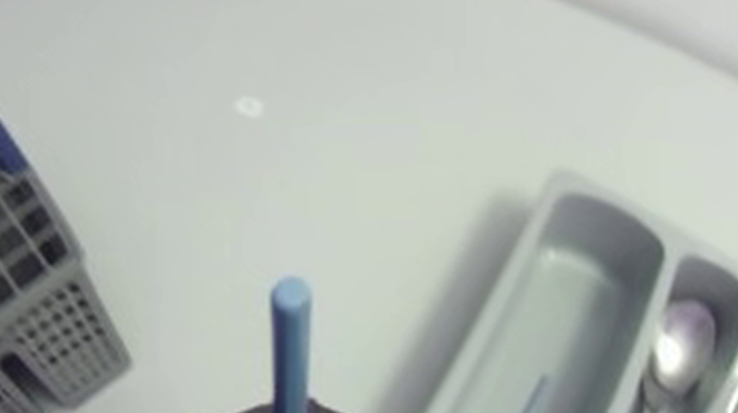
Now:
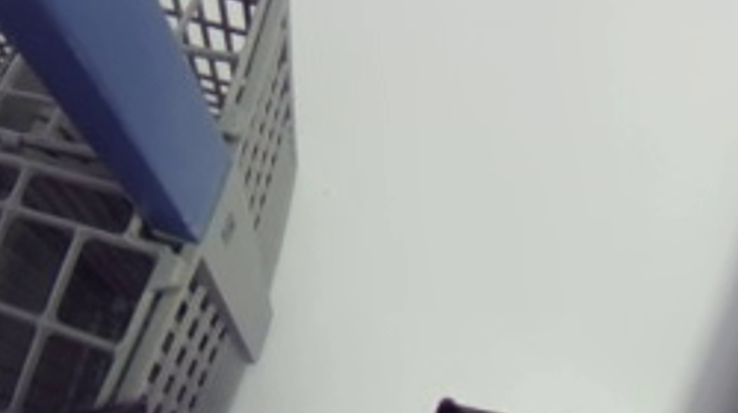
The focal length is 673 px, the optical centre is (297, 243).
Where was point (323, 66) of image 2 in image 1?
[144, 207]
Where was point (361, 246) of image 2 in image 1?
[155, 315]
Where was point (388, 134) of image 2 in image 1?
[178, 248]
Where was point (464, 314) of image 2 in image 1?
[214, 354]
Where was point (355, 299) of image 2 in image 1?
[149, 346]
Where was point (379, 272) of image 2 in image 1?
[164, 331]
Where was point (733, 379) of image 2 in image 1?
[410, 394]
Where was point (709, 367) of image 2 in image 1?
[390, 386]
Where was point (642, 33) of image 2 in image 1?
[368, 167]
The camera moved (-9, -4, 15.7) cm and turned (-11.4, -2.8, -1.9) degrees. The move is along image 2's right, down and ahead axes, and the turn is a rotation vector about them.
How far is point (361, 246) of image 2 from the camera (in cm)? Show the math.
In image 1: (155, 315)
Lens distortion: small
With the camera's turn undone = (155, 315) rotated by (11.4, 2.8, 1.9) degrees = (189, 176)
Disparity in x = 189 - 361 = -172 px
Pixels from centre = 189 - 297 = -108 px
Depth = (focal length × move right - pixels from centre × move ahead) / disparity = (673 × (-9) - (-108) × 15.7) / (-172) = (-6057 - (-1695.6)) / (-172) = -4361.4 / (-172) = 25.4 cm
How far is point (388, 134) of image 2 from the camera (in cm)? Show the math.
In image 1: (178, 248)
Lens distortion: small
With the camera's turn undone = (178, 248) rotated by (11.4, 2.8, 1.9) degrees = (212, 109)
Disparity in x = 212 - 388 = -176 px
Pixels from centre = 212 - 297 = -85 px
Depth = (focal length × move right - pixels from centre × move ahead) / disparity = (673 × (-9) - (-85) × 15.7) / (-176) = (-6057 - (-1334.5)) / (-176) = -4722.5 / (-176) = 26.8 cm
